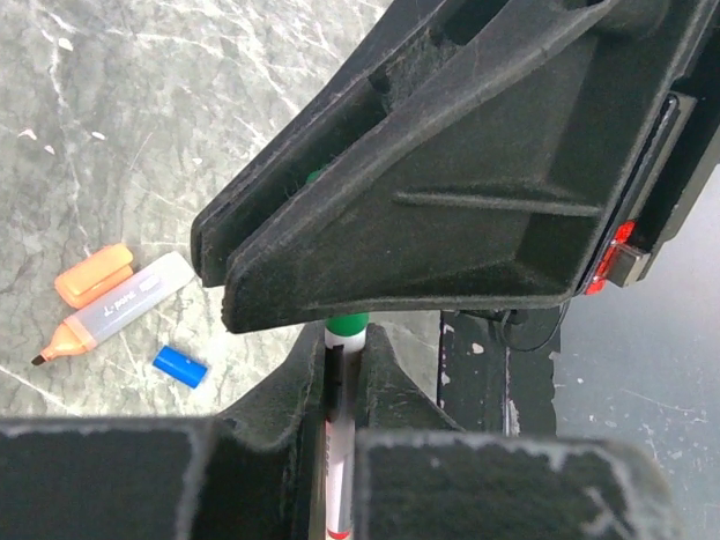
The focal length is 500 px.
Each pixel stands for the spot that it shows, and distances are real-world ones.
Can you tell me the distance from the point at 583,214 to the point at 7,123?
367mm

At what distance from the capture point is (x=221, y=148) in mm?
382

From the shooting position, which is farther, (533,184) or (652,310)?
(652,310)

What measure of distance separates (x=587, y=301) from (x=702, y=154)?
0.41 metres

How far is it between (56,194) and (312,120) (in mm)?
297

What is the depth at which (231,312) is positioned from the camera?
0.274 feet

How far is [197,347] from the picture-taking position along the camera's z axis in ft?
1.09

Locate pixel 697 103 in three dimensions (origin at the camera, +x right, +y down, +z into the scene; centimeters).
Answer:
(6.9, -3.4, 10.0)

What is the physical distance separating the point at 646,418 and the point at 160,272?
44.9 centimetres

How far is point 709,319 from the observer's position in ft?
1.80

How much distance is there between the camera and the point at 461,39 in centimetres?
10.2

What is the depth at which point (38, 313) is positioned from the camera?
303 mm

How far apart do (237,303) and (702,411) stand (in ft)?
1.89

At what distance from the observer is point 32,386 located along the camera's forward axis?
0.29 meters

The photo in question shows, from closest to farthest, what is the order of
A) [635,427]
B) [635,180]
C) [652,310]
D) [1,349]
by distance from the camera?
[635,180] < [1,349] < [635,427] < [652,310]

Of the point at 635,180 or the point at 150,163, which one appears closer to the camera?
the point at 635,180

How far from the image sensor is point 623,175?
3.91 inches

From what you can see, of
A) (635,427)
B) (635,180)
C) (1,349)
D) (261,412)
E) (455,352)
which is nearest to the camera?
(261,412)

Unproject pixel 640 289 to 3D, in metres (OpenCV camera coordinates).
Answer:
(0.297, 0.021, 0.516)

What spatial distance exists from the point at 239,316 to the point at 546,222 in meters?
0.07

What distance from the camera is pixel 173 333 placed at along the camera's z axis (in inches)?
12.93

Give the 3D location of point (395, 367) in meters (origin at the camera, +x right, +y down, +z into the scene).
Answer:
(0.008, 0.020, 0.105)

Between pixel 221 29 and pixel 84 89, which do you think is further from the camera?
pixel 221 29
